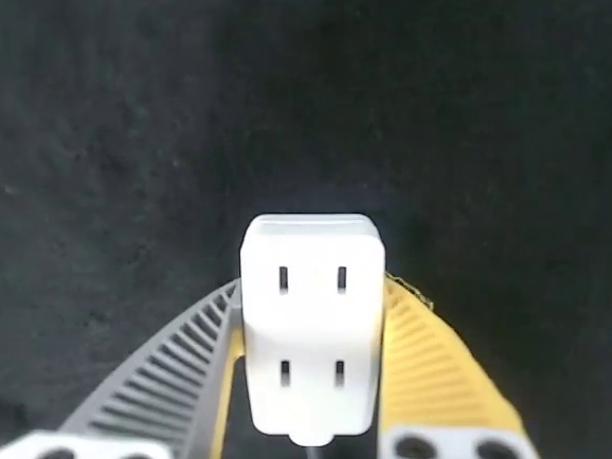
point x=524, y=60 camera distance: 11.4 centimetres
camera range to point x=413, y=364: 9.6 centimetres
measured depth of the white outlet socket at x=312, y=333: 10.9 centimetres
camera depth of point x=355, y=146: 11.8 centimetres
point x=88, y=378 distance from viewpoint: 13.3 centimetres
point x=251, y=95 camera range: 11.4 centimetres
